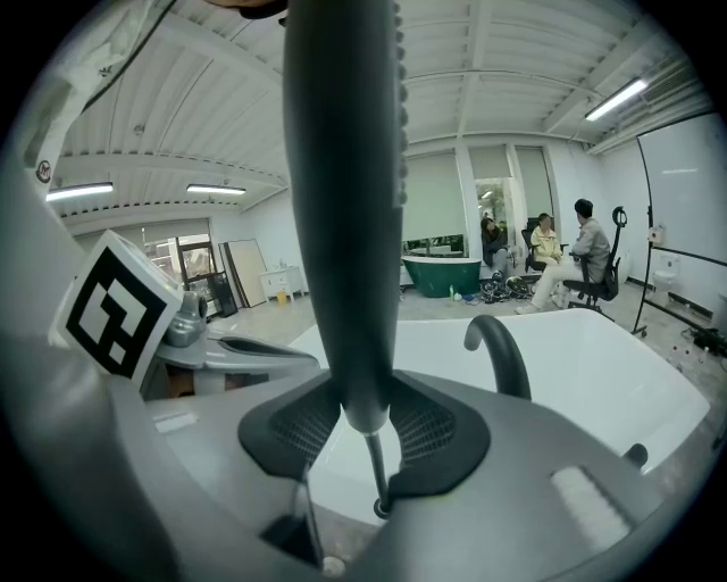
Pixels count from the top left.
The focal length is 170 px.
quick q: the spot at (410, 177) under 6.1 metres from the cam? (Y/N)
Y.
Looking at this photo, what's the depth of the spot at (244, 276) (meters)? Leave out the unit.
3.64
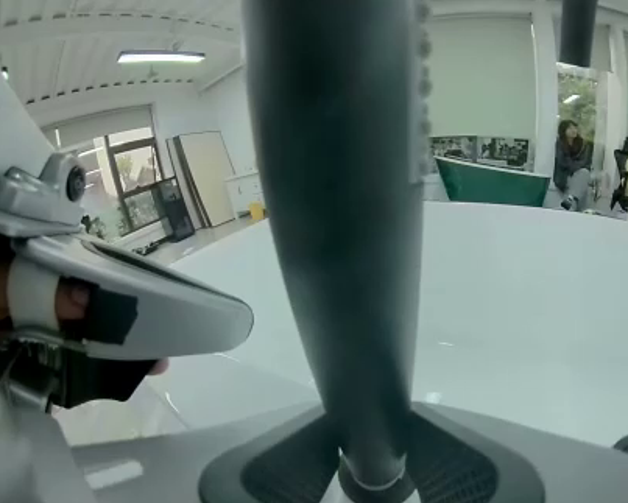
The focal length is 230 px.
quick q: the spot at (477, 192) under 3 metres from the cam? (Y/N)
Y.
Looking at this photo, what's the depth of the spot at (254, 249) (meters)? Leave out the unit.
0.66
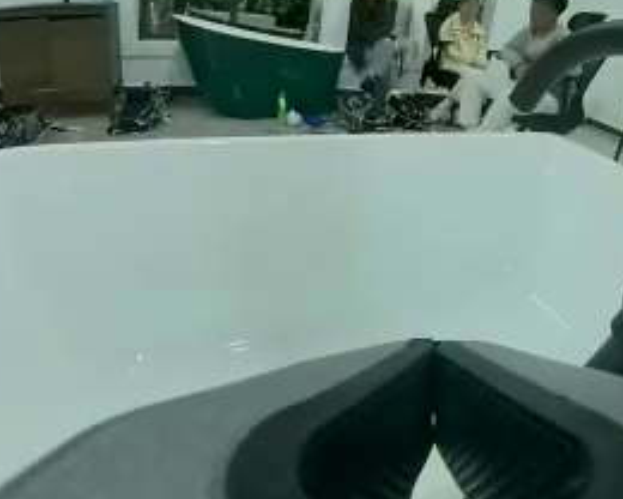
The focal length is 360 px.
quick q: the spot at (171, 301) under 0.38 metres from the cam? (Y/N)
N.
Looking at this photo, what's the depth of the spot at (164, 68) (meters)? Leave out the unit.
2.59
